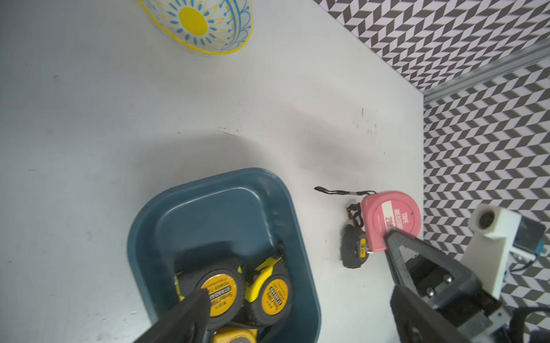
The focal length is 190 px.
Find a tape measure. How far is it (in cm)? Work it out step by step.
Location: (218, 277)
Edge pixels: (205, 267), (222, 325)
Apparent span = √((222 − 205)² + (325 − 267)²) = 60 px
Actual span ≈ 6.5 cm
Depth = focal length × actual span ÷ apparent span = 190 × 6.5 ÷ 60 = 20.6 cm
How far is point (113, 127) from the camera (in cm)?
21.1
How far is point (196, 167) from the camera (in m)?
0.26
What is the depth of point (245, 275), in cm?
26.5
